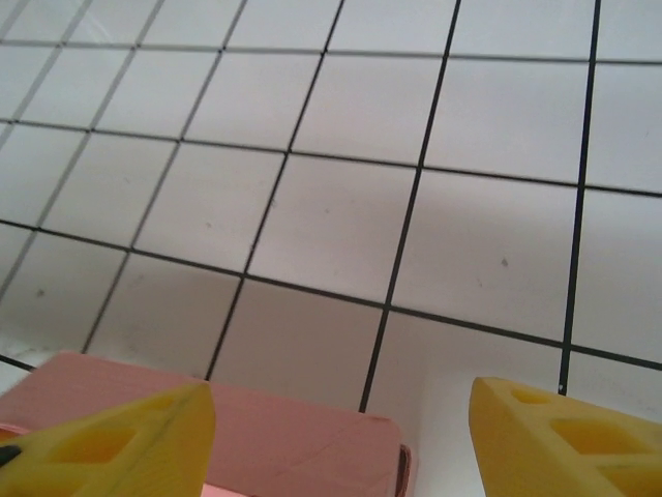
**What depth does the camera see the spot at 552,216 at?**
Approximately 0.247 meters.

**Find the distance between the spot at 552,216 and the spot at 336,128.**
Approximately 0.161 meters.

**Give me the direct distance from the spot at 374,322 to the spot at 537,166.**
Approximately 0.145 meters.

